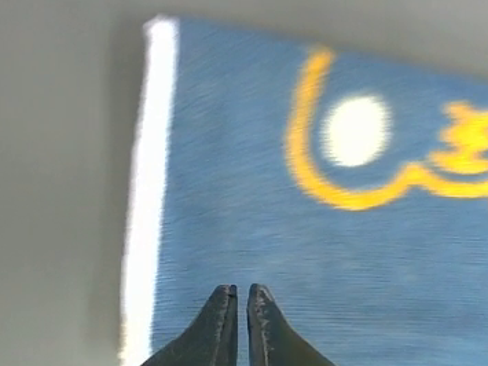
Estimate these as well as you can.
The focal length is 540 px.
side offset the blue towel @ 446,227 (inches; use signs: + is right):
3
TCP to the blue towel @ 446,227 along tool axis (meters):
0.06
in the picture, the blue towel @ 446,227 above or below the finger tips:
above
